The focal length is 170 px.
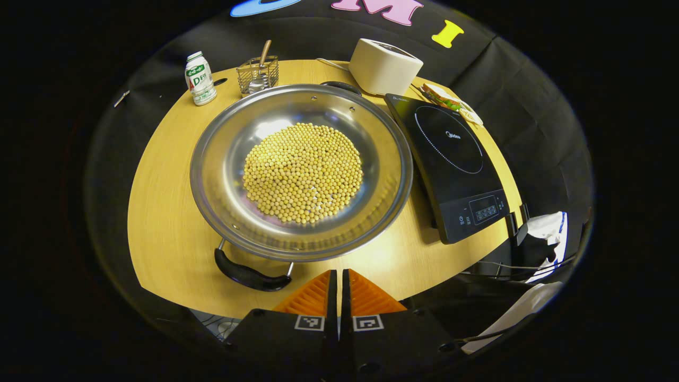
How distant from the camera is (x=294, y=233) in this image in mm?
203

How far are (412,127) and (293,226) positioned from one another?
11.08 inches

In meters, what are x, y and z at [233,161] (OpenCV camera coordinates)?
(-0.156, -0.056, 0.214)

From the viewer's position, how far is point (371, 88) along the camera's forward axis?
0.340 meters

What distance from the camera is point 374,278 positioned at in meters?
0.212

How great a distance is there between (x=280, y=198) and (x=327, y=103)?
0.192 metres

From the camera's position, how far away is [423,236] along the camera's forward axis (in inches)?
9.71

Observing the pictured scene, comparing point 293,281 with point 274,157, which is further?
point 274,157

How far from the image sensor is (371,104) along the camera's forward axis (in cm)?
22.9

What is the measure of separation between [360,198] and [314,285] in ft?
0.507

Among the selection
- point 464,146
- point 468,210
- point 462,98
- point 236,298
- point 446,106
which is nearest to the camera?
point 236,298

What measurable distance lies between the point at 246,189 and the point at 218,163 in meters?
0.062

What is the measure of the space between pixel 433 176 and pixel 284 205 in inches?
8.88

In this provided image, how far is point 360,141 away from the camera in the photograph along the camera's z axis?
0.261 metres

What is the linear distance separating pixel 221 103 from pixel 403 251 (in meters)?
0.533

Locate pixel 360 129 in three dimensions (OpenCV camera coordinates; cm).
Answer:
(3.6, -12.2, 25.7)

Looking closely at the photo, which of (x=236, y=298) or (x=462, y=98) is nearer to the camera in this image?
(x=236, y=298)

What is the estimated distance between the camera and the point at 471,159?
0.271m

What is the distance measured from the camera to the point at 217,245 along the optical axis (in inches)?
7.41

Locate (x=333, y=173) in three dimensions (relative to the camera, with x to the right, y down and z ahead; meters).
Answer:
(-0.006, -0.036, 0.248)

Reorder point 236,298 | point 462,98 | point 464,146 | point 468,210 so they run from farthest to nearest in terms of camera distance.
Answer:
point 462,98 > point 464,146 > point 468,210 > point 236,298

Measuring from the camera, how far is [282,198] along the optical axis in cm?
22.2

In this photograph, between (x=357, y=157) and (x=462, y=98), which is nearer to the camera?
(x=357, y=157)
